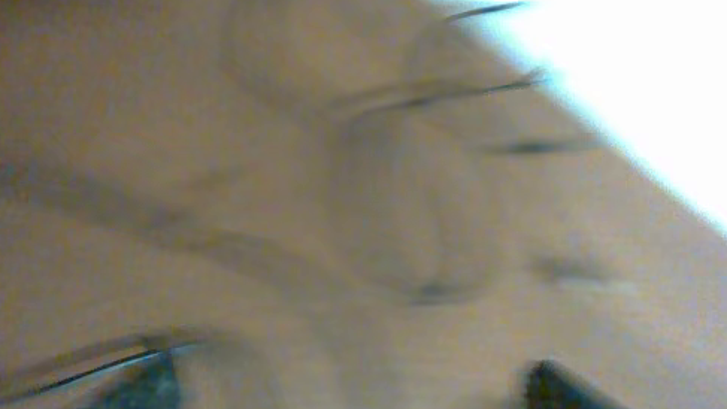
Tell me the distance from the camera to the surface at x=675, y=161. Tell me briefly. The surface at x=675, y=161 sits about 16.1 inches away.
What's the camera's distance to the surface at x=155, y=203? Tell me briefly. It's 9.9 inches away.
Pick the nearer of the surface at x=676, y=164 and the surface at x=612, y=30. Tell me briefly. It looks like the surface at x=612, y=30 is nearer.
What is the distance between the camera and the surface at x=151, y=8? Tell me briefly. It's 11.0 inches away.
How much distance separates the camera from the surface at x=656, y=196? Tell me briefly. It's about 17.2 inches away.
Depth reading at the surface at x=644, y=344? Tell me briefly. The depth is 14.7 inches.
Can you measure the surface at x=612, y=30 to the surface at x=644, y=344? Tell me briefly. 9.4 inches
